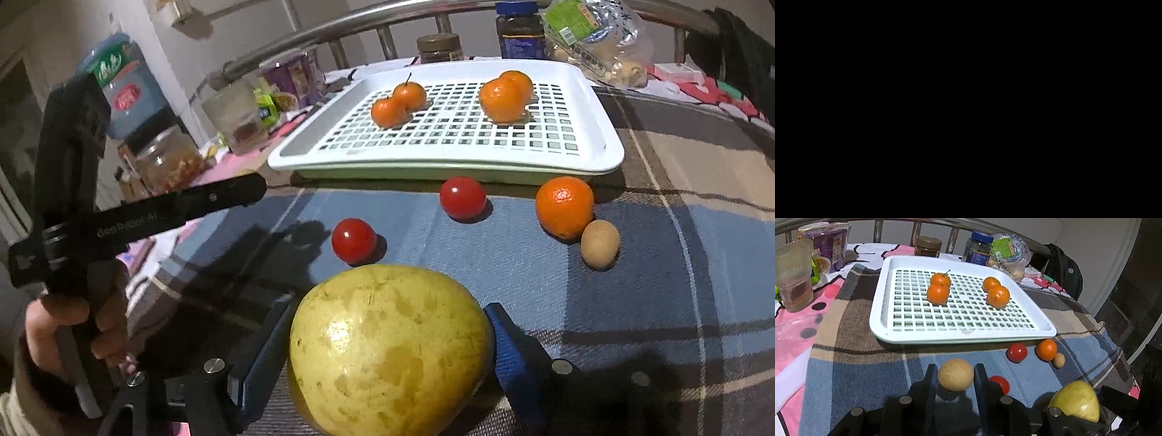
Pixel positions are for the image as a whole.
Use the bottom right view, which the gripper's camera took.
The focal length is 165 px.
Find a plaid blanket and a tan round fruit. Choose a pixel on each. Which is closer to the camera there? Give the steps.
Plaid blanket: pixel (856, 372), depth ≈ 15.6 cm
Tan round fruit: pixel (955, 374), depth ≈ 10.8 cm
Depths: 10.8 < 15.6
Answer: tan round fruit
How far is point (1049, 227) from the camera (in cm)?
159.9
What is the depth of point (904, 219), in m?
0.465
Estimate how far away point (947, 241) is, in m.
1.518
